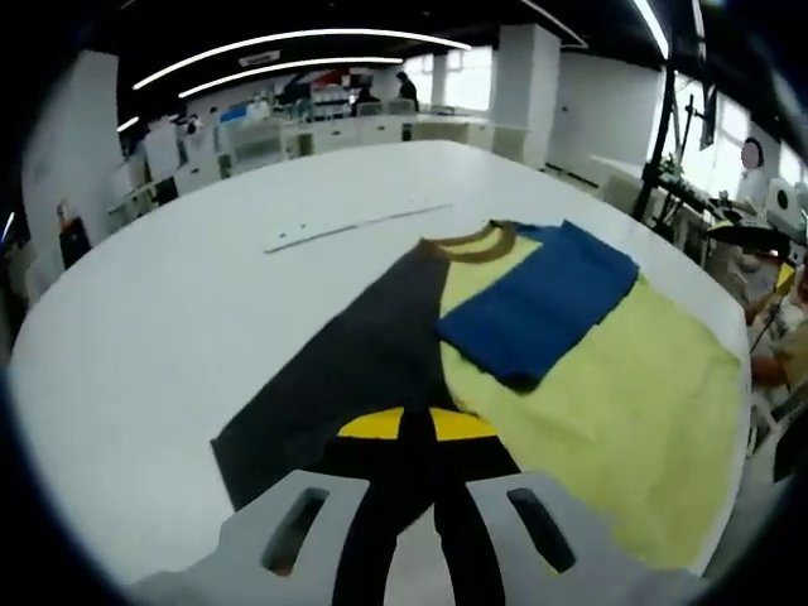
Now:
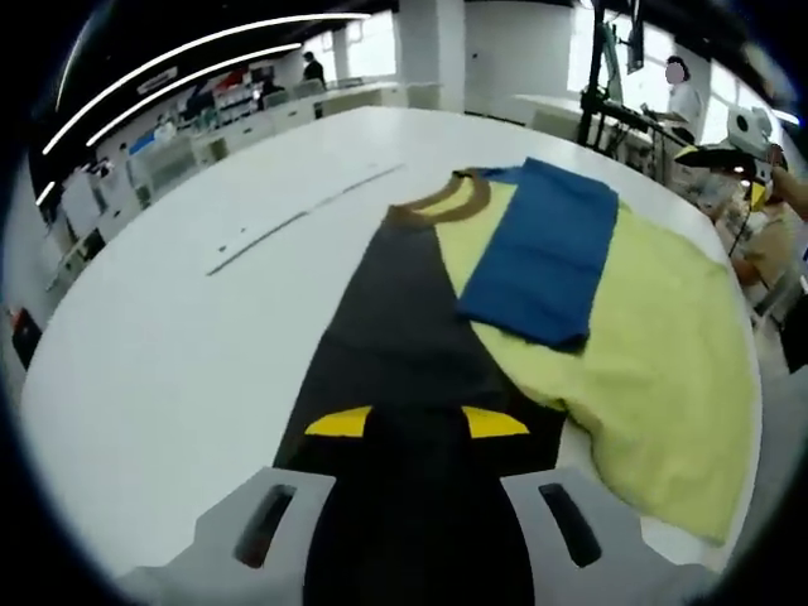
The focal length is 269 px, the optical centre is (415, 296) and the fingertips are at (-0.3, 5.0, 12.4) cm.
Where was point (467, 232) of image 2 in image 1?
[475, 273]
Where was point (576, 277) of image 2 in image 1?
[557, 331]
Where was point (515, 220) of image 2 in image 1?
[525, 272]
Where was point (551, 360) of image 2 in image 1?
[491, 388]
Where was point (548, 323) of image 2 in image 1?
[505, 360]
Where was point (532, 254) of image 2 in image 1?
[522, 303]
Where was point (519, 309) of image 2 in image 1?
[485, 343]
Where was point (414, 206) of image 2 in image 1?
[442, 242]
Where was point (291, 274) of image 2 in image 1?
[326, 270]
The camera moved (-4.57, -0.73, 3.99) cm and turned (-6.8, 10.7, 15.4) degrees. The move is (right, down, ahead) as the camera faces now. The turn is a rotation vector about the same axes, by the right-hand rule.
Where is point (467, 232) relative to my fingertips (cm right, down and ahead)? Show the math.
Same point in image 1: (475, 273)
Lens distortion: small
With the camera's turn undone = (475, 273) rotated by (6.8, -10.7, -15.4) degrees = (413, 233)
Disparity in x = 413 − 467 = -54 px
Pixels from centre = 413 − 415 = -2 px
Depth = (focal length × move right − pixels from centre × move ahead) / disparity = (269 × (-4.57) − (-2) × 3.99) / (-54) = (-1229.33 − (-7.98)) / (-54) = -1221.35 / (-54) = 22.6 cm
Right of the camera ≈ 4.6 cm
Down from the camera ≈ -5.5 cm
From the fingertips = (right, down, depth) − fingertips = (4.6, -5.5, 22.6) − (-0.3, 5.0, 12.4) = (4.9, -10.5, 10.2) cm
Between the fingers? no
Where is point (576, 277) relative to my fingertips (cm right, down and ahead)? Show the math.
Same point in image 1: (557, 331)
Lens distortion: too large to triangulate
Depth by eye ≈ 17.8 cm
Right of the camera ≈ 12.3 cm
Down from the camera ≈ -1.5 cm
From the fingertips = (right, down, depth) − fingertips = (12.3, -1.5, 17.8) − (-0.3, 5.0, 12.4) = (12.6, -6.5, 5.4) cm
Between the fingers? no
